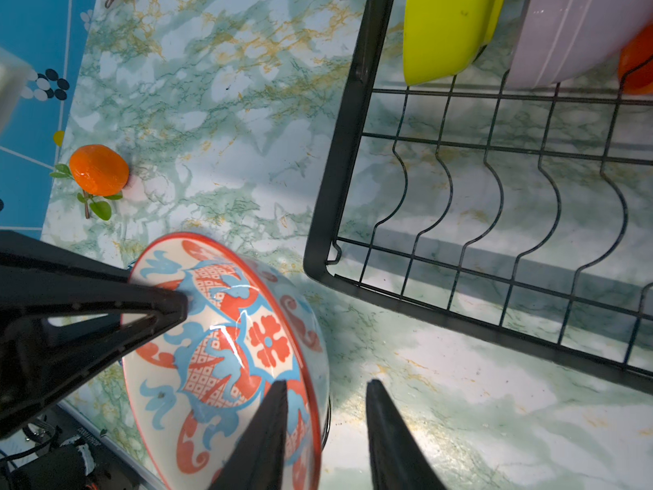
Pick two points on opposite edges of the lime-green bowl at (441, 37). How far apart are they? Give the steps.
Real size ≈ 5.6 cm
Opposite edges: (403, 42), (488, 42)
Apparent size = 488 - 403 = 85 px
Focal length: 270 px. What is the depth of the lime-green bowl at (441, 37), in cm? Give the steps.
Depth = focal length · real size / apparent size = 270 · 5.6 / 85 = 17.8 cm
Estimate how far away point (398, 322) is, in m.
0.248
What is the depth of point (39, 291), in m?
0.103
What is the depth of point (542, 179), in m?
0.218
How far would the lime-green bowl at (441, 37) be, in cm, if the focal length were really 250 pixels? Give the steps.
Depth = focal length · real size / apparent size = 250 · 5.6 / 85 = 16.5 cm
